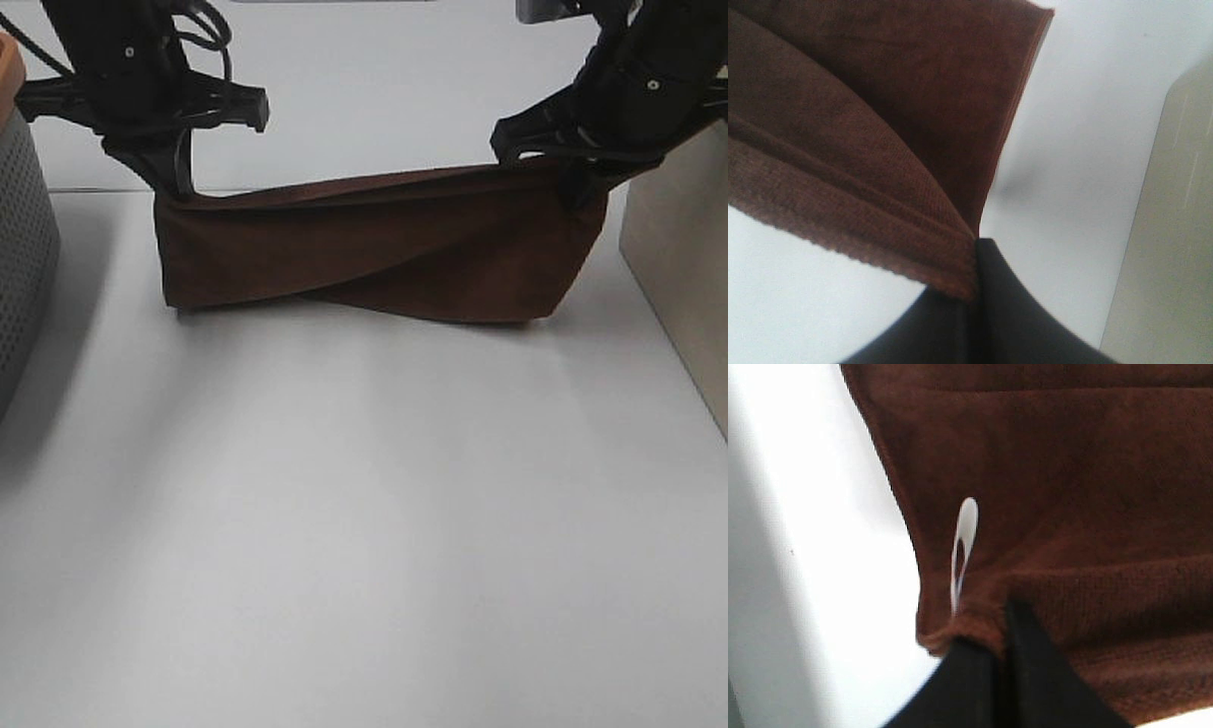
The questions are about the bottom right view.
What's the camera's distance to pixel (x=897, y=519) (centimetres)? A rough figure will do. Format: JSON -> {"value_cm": 26}
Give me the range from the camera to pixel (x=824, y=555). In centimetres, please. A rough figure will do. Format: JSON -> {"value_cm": 26}
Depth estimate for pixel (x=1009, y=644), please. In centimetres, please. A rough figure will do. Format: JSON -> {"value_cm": 10}
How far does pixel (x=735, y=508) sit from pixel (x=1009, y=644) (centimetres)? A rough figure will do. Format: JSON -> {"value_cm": 20}
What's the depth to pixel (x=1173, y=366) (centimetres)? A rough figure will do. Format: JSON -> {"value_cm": 23}
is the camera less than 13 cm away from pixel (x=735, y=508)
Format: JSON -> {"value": false}
